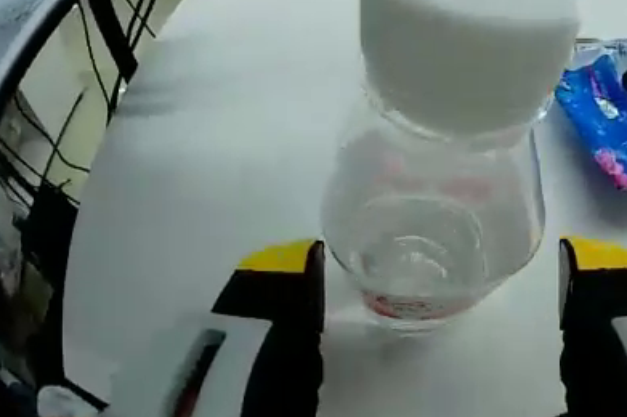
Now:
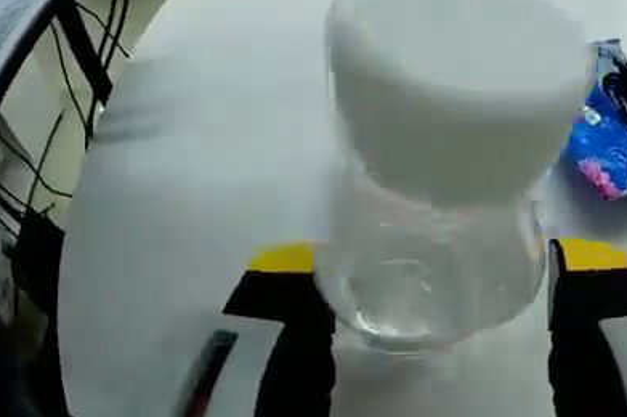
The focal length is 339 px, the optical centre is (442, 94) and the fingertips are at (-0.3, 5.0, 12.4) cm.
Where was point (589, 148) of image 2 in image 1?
[605, 139]
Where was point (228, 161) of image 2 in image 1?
[247, 138]
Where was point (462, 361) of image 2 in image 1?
[465, 339]
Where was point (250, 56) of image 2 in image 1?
[277, 40]
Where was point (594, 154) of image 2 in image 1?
[609, 146]
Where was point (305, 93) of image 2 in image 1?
[327, 78]
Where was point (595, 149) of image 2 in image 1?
[611, 141]
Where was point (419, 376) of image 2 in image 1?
[420, 352]
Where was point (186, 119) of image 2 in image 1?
[208, 98]
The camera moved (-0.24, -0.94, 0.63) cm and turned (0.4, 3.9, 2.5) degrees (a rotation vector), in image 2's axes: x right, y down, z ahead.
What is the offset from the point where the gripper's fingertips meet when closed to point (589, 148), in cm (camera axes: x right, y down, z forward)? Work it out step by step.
Same point in image 1: (605, 139)
Lens distortion: too large to triangulate
Estimated depth ≈ 22.5 cm
Right of the camera ≈ 10.6 cm
Down from the camera ≈ 3.9 cm
Offset = (right, down, depth) − fingertips = (10.6, 3.9, 22.5) − (-0.3, 5.0, 12.4) = (10.9, -1.1, 10.1) cm
Would closing now pinch that exact spot? no
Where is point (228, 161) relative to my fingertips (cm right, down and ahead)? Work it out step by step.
Same point in image 1: (247, 138)
Lens distortion: too large to triangulate
Estimated depth ≈ 21.0 cm
Right of the camera ≈ -15.7 cm
Down from the camera ≈ 4.9 cm
Offset = (right, down, depth) − fingertips = (-15.7, 4.9, 21.0) − (-0.3, 5.0, 12.4) = (-15.4, -0.1, 8.6) cm
Would closing now pinch that exact spot? no
